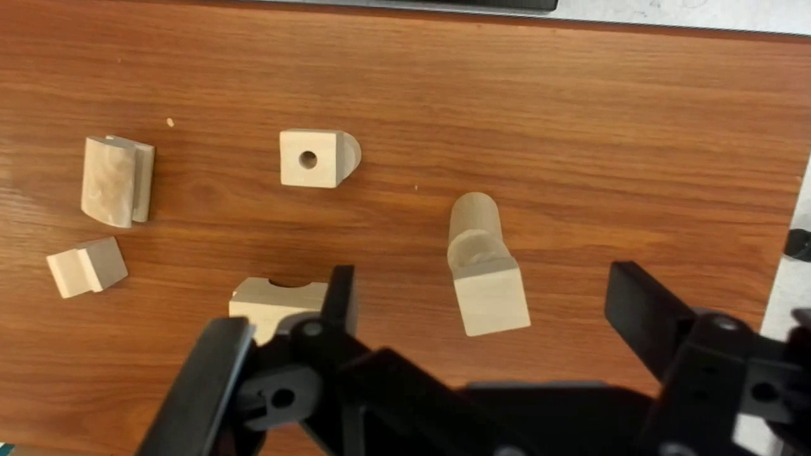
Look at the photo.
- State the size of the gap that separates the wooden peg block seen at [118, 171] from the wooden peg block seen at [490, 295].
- ~20.1 cm
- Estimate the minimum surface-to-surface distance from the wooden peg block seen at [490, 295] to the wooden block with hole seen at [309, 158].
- ~6.4 cm
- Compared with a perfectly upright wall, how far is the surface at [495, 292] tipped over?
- ~82°
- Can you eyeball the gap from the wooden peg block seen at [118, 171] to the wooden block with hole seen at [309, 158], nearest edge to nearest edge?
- ~10.8 cm
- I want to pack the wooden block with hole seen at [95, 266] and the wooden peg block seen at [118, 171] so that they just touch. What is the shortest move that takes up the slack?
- ~2.2 cm
